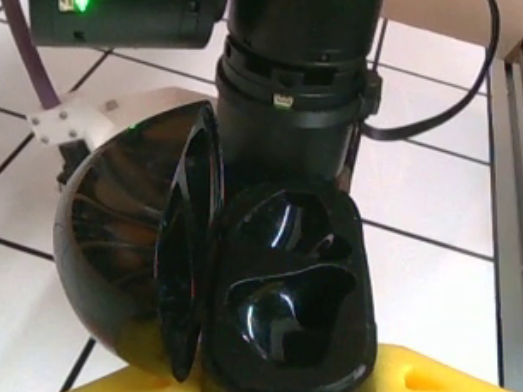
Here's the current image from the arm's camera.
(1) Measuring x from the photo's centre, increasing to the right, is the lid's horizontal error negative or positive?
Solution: negative
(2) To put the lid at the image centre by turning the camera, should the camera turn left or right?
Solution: left
